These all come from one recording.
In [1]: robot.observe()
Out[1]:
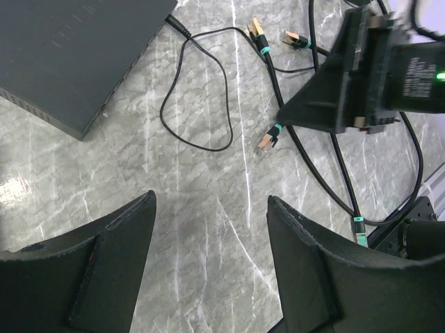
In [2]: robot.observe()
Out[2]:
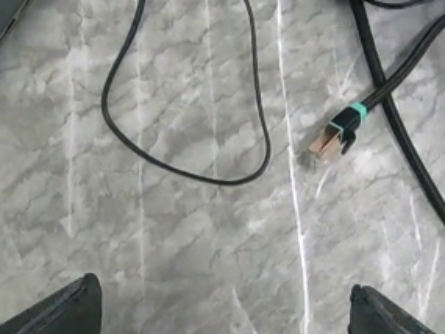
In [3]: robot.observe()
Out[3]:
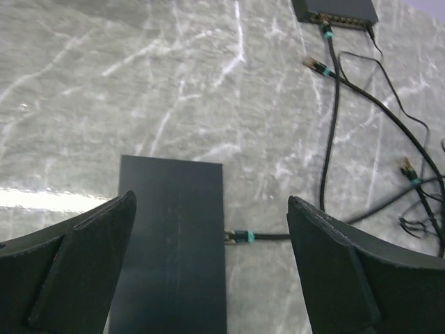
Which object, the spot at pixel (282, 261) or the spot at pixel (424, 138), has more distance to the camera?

spot at pixel (424, 138)

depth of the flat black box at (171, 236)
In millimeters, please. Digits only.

244

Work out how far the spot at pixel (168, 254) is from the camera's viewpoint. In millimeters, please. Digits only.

239

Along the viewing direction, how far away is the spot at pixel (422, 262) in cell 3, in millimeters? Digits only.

63

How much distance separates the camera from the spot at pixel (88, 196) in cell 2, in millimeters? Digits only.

243

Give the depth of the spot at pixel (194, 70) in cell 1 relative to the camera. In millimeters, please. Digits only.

282

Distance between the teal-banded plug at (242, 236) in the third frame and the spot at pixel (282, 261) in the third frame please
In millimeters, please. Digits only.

65

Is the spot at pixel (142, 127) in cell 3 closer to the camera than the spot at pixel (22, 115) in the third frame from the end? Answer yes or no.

No

